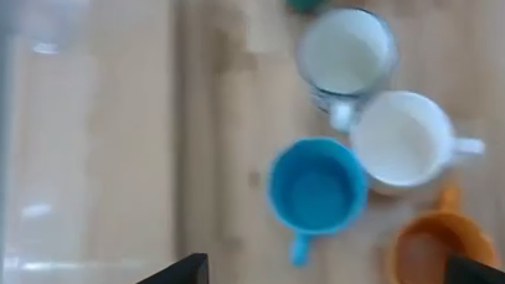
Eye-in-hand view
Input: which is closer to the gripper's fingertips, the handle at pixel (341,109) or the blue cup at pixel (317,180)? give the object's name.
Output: the handle
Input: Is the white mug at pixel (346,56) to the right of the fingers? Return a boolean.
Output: true
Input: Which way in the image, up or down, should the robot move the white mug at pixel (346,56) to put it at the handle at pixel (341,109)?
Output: down
